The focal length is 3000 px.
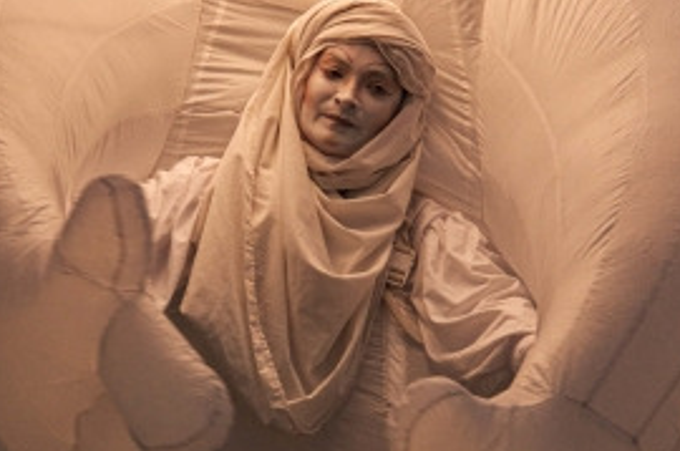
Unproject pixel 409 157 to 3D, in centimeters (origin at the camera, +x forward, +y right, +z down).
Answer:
(705, 16, -16)

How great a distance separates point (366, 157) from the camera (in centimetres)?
689

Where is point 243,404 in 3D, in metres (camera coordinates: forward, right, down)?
(6.82, -0.22, 0.41)

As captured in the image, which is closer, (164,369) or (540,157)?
(164,369)

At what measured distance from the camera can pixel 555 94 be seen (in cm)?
711

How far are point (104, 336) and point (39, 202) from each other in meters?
0.63

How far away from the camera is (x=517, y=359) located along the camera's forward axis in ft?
22.0

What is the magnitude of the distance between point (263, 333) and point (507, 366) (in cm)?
56

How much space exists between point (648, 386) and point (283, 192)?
1.07 m

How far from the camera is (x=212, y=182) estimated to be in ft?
23.1

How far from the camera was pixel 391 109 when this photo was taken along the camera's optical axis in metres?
6.93

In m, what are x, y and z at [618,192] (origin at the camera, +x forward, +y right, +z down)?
(6.59, 0.61, -0.07)

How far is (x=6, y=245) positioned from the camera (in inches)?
244

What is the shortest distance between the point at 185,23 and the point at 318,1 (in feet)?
1.10

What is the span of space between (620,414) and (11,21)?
1.83 meters

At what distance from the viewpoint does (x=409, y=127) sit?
6.96m

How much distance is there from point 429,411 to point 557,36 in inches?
64.8

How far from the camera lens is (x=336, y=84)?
22.6 ft

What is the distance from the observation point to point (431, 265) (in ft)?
22.8

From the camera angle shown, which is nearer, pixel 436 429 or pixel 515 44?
pixel 436 429
